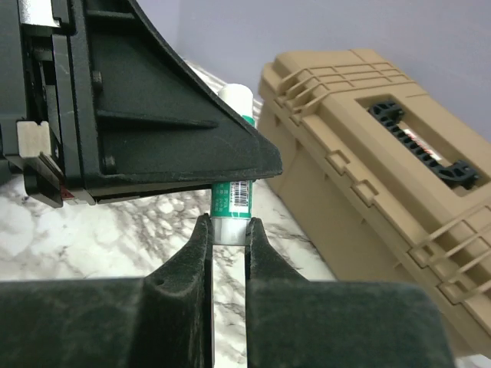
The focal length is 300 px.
The white cap located at (238,96) is located 6 cm from the end effector's fingertips.
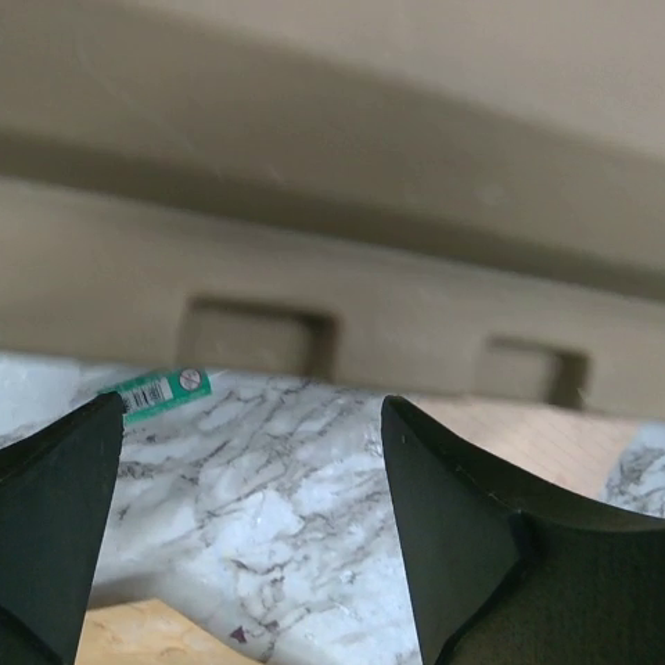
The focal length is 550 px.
The black barcode is located 10 cm from the end effector's fingertips.
